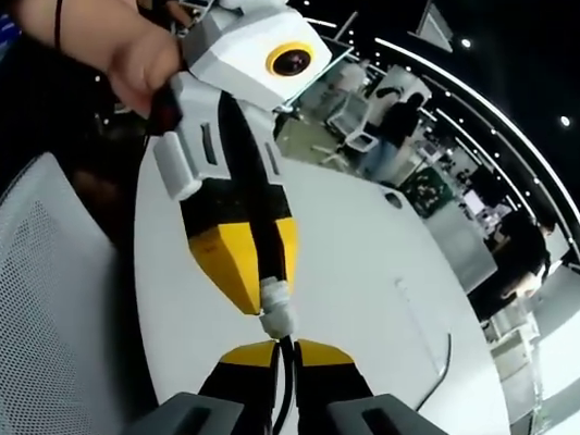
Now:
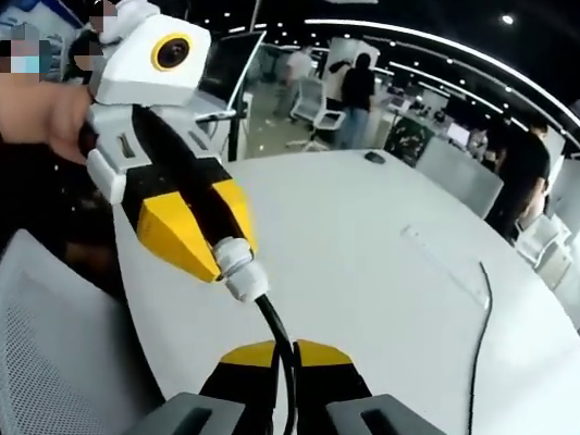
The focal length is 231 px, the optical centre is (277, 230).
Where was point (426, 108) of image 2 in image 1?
[451, 163]
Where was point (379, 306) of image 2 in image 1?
[356, 343]
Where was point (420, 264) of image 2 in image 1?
[400, 318]
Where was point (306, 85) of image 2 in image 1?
[353, 100]
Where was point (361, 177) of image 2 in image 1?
[377, 217]
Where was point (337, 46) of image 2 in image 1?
[395, 74]
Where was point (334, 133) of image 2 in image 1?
[361, 155]
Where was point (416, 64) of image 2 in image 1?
[460, 121]
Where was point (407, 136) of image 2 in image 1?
[426, 185]
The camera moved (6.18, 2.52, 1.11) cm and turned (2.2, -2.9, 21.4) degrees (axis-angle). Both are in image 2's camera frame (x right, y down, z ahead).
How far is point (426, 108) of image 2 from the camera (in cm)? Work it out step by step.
In image 1: (451, 163)
Lens distortion: too large to triangulate
Estimated depth: about 315.1 cm
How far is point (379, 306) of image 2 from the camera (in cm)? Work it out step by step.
In image 1: (356, 343)
Lens distortion: too large to triangulate
Estimated depth: about 33.8 cm
